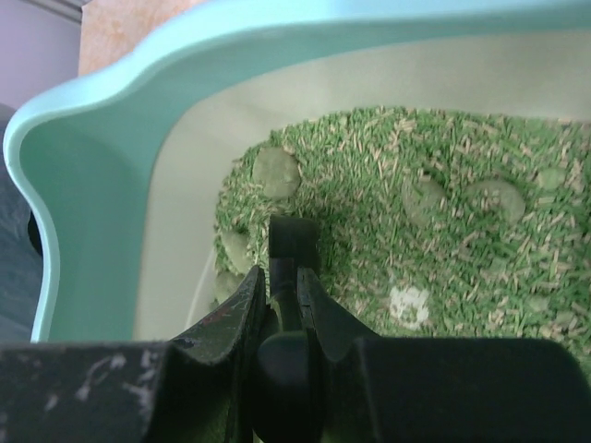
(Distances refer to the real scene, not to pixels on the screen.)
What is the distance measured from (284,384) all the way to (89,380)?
0.163 ft

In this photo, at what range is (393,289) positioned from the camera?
221mm

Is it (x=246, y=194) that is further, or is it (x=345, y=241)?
(x=246, y=194)

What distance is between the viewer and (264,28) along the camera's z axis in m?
0.086

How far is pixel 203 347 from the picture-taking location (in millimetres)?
72

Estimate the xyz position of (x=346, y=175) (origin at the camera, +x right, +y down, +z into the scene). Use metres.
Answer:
(0.033, -0.031, 0.233)

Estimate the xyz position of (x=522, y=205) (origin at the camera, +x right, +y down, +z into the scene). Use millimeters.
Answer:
(109, -9, 172)

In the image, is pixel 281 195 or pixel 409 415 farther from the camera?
pixel 281 195

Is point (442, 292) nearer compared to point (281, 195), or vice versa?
point (442, 292)

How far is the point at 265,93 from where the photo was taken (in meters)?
0.203

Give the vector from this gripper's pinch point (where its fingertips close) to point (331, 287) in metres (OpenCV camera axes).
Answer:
(0.029, 0.023, 0.099)

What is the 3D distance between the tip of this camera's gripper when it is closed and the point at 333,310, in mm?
53

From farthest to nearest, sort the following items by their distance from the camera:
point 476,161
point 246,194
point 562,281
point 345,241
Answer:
point 246,194 > point 345,241 > point 476,161 > point 562,281

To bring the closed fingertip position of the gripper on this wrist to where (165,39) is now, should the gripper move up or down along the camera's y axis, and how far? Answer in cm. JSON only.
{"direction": "up", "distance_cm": 7.7}

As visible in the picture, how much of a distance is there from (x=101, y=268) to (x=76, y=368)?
21.4 cm

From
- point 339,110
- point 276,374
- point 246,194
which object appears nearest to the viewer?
point 276,374

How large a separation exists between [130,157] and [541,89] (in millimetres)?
217

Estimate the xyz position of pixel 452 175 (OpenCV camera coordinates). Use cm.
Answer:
(8.3, -2.6, 19.2)

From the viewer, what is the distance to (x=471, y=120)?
0.185 m

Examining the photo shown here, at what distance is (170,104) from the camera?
19.7 cm

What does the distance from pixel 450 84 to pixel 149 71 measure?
0.123m

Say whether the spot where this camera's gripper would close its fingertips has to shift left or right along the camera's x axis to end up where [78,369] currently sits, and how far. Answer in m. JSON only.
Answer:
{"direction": "left", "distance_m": 0.016}

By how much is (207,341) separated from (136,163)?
0.620ft

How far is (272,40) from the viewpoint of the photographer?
0.429 ft

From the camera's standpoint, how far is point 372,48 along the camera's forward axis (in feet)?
0.459

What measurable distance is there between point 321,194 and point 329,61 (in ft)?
0.341

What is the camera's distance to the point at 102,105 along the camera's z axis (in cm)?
15.3
